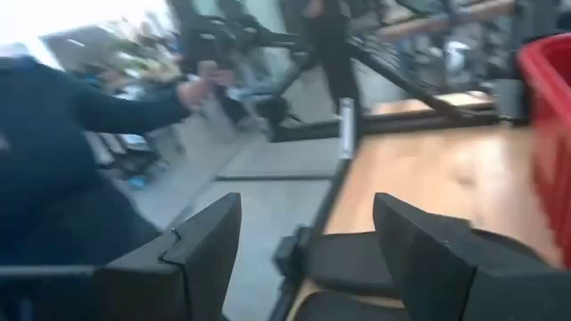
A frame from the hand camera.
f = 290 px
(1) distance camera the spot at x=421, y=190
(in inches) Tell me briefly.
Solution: Looking through the camera, the spot at x=421, y=190 is about 20 in away.
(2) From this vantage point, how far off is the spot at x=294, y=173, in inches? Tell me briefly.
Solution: The distance between the lens and the spot at x=294, y=173 is 94 in.
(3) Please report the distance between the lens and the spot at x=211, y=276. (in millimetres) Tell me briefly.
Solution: In this image, the depth of the spot at x=211, y=276 is roughly 75 mm.
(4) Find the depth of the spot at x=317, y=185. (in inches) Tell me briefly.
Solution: The spot at x=317, y=185 has a depth from the camera of 87 in.
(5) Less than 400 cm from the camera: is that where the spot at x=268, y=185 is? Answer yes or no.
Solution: yes
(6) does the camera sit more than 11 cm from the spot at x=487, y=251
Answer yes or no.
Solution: no
